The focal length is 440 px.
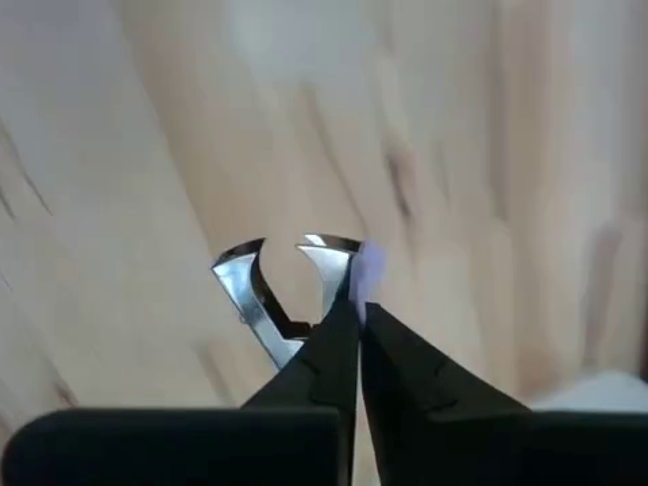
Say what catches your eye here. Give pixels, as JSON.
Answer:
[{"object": "stapler remover", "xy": [255, 292]}]

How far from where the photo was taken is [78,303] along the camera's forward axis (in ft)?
0.520

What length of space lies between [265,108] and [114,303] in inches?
3.56

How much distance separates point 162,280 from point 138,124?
0.186ft

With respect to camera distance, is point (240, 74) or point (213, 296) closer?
point (240, 74)

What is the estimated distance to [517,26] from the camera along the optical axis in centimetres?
17.4

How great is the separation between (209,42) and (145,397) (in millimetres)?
139

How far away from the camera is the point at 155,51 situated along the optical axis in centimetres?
13.9

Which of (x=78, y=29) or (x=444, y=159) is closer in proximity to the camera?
(x=78, y=29)

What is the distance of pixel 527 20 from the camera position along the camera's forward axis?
17.5 cm

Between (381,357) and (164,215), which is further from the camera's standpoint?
(164,215)

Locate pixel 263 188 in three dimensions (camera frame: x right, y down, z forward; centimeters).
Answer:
(-2.3, -2.0, 16.5)

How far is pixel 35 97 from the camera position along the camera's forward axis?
133 mm

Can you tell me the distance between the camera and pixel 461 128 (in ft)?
0.600

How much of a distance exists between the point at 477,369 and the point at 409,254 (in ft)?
0.281

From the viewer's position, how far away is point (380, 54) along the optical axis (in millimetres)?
162

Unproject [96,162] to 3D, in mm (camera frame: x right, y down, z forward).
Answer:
(-75, -26, 145)

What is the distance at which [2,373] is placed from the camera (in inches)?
6.23
